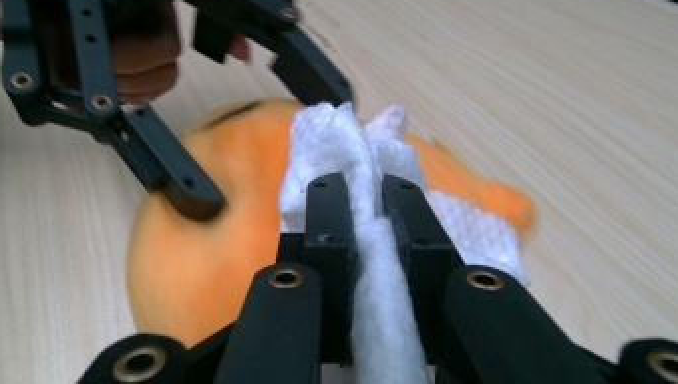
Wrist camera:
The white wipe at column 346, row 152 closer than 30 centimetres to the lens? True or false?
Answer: True
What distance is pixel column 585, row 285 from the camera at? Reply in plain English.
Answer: 22 centimetres or so.
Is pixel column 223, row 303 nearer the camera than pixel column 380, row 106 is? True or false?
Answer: True
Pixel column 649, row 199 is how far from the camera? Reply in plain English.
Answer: Roughly 25 centimetres.
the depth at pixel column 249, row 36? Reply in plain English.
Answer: Close to 18 centimetres.
